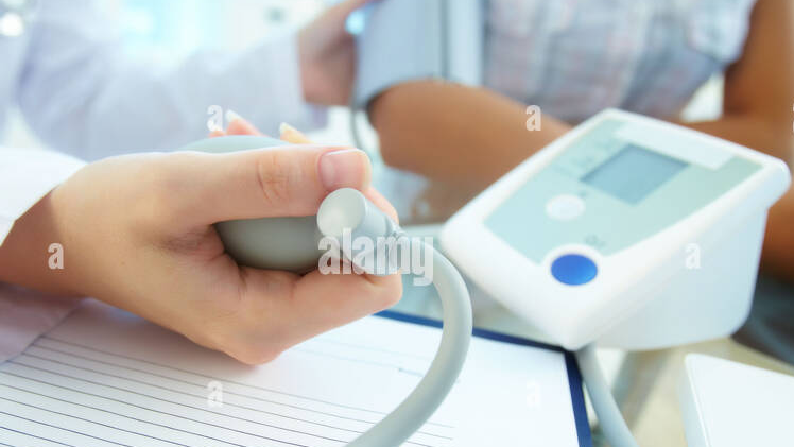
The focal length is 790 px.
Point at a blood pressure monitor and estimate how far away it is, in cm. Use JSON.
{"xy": [623, 235], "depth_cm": 33.9}
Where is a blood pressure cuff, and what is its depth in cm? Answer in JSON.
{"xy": [423, 15], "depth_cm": 50.8}
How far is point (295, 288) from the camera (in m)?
0.27
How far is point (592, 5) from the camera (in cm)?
62.8
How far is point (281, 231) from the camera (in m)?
0.27
